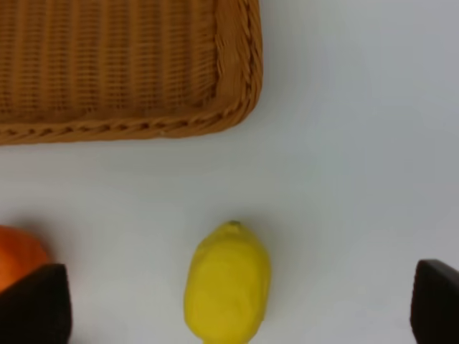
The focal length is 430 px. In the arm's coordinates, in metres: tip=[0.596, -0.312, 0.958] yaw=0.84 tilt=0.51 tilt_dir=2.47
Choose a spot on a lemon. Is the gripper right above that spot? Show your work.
Lemon: pixel (226, 290)
Spot straight below the gripper: (244, 251)
Gap right in the image ≈ -0.011 m
Gap up in the image ≈ -0.025 m
Image right, in the arm's axes = (cos(yaw), sin(yaw)) = (cos(0.84), sin(0.84)) = (0.667, 0.745)
Image up, in the arm's axes = (-sin(yaw), cos(yaw)) = (-0.745, 0.667)
Move = gap right × image right + gap up × image up = -0.011 × (0.667, 0.745) + (-0.025) × (-0.745, 0.667) = (0.011, -0.025) m
Goal = tip + move = (0.596, -0.312) + (0.011, -0.025) = (0.607, -0.337) m
Distance to move = √(0.011² + (-0.025)²) = 0.027 m
Lined up (within 0.02 m)? 0.027 ≥ 0.02, so no
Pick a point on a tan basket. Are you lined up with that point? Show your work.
Tan basket: pixel (95, 69)
Spot straight below the gripper: (244, 251)
Gap right in the image ≈ -0.118 m
Gap up in the image ≈ 0.144 m
Image right, in the arm's axes = (cos(yaw), sin(yaw)) = (cos(0.84), sin(0.84)) = (0.667, 0.745)
Image up, in the arm's axes = (-sin(yaw), cos(yaw)) = (-0.745, 0.667)
Move = gap right × image right + gap up × image up = -0.118 × (0.667, 0.745) + 0.144 × (-0.745, 0.667) = (-0.186, 0.008) m
Goal = tip + move = (0.596, -0.312) + (-0.186, 0.008) = (0.410, -0.304) m
Distance to move = √((-0.186)² + 0.008²) = 0.186 m
Lined up (within 0.02 m)? 0.186 ≥ 0.02, so no
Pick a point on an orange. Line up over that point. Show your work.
Orange: pixel (23, 254)
Spot straight below the gripper: (244, 251)
Gap right in the image ≈ -0.156 m
Gap up in the image ≈ -0.001 m
Image right, in the arm's axes = (cos(yaw), sin(yaw)) = (cos(0.84), sin(0.84)) = (0.667, 0.745)
Image up, in the arm's axes = (-sin(yaw), cos(yaw)) = (-0.745, 0.667)
Move = gap right × image right + gap up × image up = -0.156 × (0.667, 0.745) + (-0.001) × (-0.745, 0.667) = (-0.103, -0.117) m
Goal = tip + move = (0.596, -0.312) + (-0.103, -0.117) = (0.493, -0.429) m
Distance to move = √((-0.103)² + (-0.117)²) = 0.156 m
Lined up already (within 0.02 m)? 0.156 ≥ 0.02, so no
